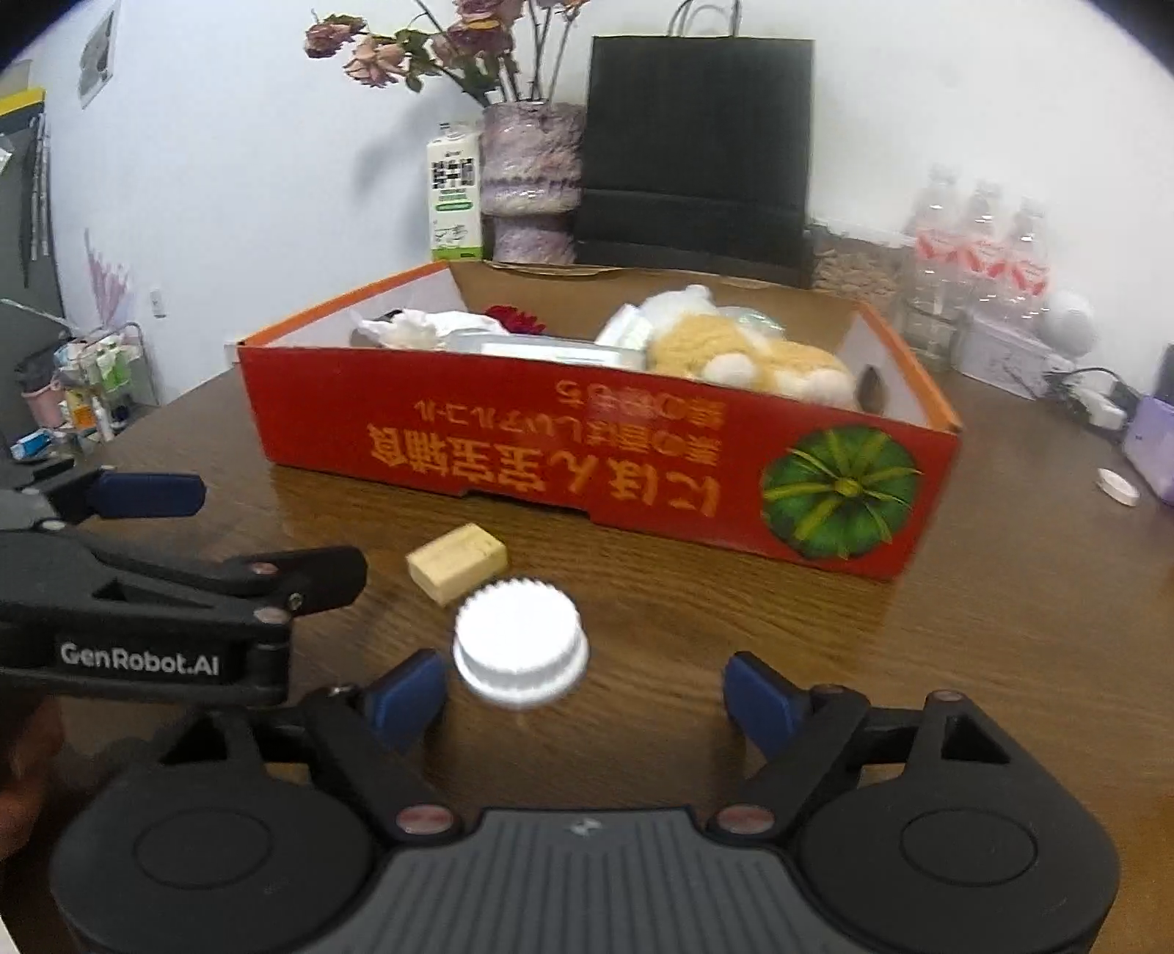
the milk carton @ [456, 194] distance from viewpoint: 606 millimetres.
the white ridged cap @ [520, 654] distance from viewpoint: 153 millimetres.
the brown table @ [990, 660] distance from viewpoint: 167 millimetres.
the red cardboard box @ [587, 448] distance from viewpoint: 206 millimetres.
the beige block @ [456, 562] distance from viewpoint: 192 millimetres.
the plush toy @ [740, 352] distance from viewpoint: 221 millimetres.
